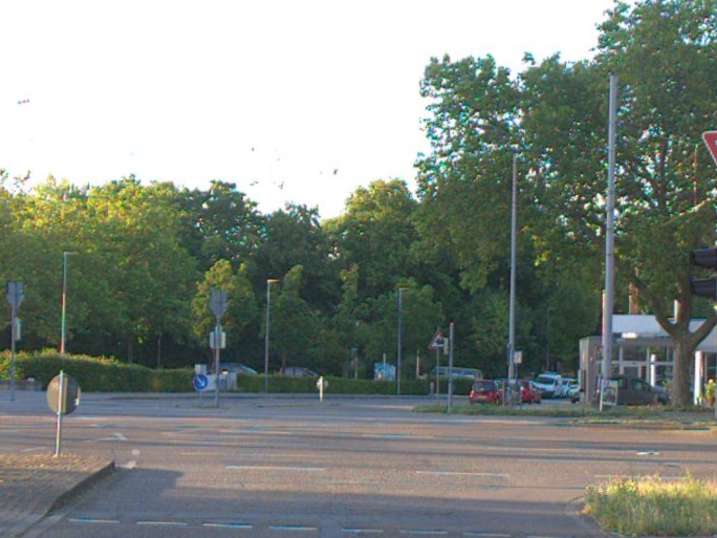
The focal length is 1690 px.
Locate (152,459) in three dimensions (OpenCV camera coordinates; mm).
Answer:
(-3317, 2925, 27130)

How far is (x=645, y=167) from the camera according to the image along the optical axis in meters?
68.2

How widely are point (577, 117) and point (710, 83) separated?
223 inches

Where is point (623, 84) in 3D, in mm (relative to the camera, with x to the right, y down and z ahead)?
(10352, -6837, 66766)

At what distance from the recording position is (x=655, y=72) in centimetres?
6519

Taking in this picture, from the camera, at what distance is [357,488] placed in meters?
22.7

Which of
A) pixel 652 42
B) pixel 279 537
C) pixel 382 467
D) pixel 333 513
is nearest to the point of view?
pixel 279 537

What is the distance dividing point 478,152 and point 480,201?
244 inches

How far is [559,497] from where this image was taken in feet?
73.7

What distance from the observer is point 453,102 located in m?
68.7

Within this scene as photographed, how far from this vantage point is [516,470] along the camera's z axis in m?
27.2

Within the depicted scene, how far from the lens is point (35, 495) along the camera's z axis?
18.5 meters

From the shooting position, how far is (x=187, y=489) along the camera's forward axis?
21380 mm

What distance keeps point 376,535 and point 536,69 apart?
5502 centimetres

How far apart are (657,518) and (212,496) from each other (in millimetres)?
5526

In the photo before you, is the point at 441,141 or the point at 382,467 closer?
the point at 382,467

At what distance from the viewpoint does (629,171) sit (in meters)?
67.3

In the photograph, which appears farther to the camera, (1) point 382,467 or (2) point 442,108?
(2) point 442,108

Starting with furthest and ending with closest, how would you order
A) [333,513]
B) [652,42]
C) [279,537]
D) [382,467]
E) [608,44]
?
[608,44]
[652,42]
[382,467]
[333,513]
[279,537]

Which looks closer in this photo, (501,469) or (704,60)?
(501,469)

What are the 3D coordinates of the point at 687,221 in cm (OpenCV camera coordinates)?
(1275, -173, 6607)

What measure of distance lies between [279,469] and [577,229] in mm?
42431

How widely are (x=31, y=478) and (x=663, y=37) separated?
48.6 meters
